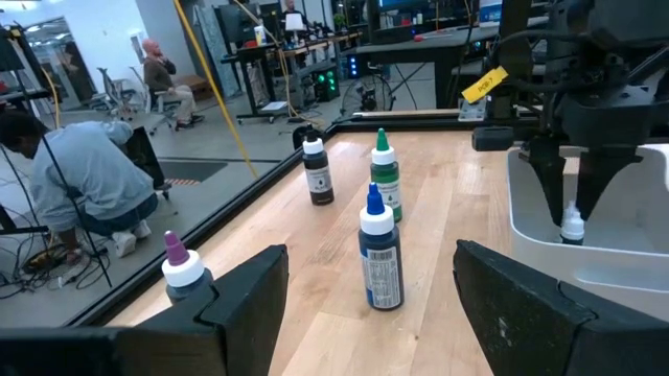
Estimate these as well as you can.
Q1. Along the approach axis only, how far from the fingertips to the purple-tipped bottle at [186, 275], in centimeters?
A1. 11.7 cm

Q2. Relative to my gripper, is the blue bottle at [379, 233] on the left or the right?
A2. right

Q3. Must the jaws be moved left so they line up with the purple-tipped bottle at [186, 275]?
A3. yep

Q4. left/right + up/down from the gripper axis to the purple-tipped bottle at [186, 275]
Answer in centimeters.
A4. left 12.3 cm, then down 8.8 cm

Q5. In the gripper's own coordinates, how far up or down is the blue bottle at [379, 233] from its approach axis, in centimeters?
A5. down 6.9 cm

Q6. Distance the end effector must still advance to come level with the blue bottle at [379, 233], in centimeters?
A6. 14.9 cm

